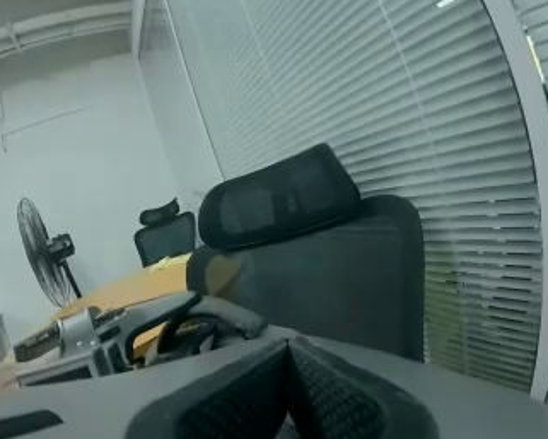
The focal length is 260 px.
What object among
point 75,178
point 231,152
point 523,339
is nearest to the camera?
point 523,339

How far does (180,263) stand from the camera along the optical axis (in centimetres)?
121.2

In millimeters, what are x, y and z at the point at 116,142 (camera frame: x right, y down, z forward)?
(-1340, -637, 1978)

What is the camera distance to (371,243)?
451 millimetres

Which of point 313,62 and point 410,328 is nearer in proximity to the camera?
point 410,328

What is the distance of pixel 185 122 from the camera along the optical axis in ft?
4.47

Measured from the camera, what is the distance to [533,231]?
291 millimetres

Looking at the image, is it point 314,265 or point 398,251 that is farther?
point 314,265

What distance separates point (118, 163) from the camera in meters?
1.99

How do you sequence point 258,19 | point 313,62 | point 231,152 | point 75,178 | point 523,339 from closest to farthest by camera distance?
point 523,339
point 313,62
point 258,19
point 231,152
point 75,178

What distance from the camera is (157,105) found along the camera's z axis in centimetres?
177.1

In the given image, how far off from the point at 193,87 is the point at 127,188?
1.30 metres

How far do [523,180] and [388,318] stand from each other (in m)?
0.31

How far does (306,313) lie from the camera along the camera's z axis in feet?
1.55

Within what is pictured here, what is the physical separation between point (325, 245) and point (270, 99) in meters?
0.46

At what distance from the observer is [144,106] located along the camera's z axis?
2046 mm

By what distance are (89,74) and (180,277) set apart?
2194 millimetres

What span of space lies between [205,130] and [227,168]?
0.22 m

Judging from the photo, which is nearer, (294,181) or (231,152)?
(294,181)

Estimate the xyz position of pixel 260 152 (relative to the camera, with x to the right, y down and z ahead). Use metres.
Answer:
(-0.048, -0.225, 0.854)

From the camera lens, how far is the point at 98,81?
190.9 centimetres

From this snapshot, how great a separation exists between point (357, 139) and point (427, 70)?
20.3 centimetres

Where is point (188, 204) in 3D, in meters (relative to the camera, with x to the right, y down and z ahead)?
(-0.658, -0.116, 1.948)
